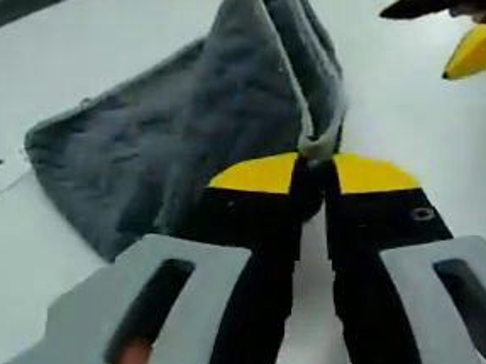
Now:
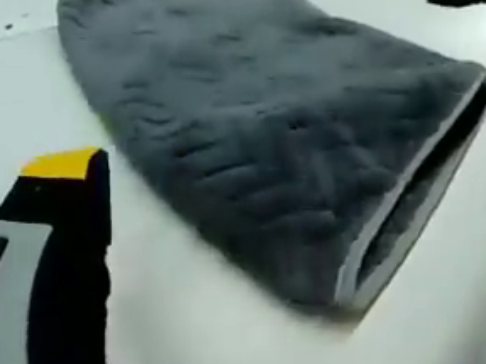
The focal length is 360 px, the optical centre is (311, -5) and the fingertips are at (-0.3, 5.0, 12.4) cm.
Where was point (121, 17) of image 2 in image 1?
[94, 144]
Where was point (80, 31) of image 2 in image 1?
[59, 173]
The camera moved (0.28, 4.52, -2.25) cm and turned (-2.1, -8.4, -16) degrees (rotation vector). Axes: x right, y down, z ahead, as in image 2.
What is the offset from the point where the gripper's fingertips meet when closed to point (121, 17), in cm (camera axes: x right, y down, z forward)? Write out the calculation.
In image 1: (94, 144)
Lens distortion: too large to triangulate
Depth by eye ≈ 28.8 cm
Right of the camera ≈ -16.9 cm
Down from the camera ≈ 2.0 cm
Offset = (right, down, depth) - fingertips = (-16.9, 2.0, 28.8) - (-0.3, 5.0, 12.4) = (-16.6, -3.0, 16.4) cm
Between the fingers? no
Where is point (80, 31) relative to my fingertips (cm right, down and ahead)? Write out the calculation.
In image 1: (59, 173)
Lens distortion: too large to triangulate
Depth by eye ≈ 25.9 cm
Right of the camera ≈ -19.6 cm
Down from the camera ≈ 3.0 cm
Offset = (right, down, depth) - fingertips = (-19.6, 3.0, 25.9) - (-0.3, 5.0, 12.4) = (-19.3, -2.0, 13.5) cm
Between the fingers? no
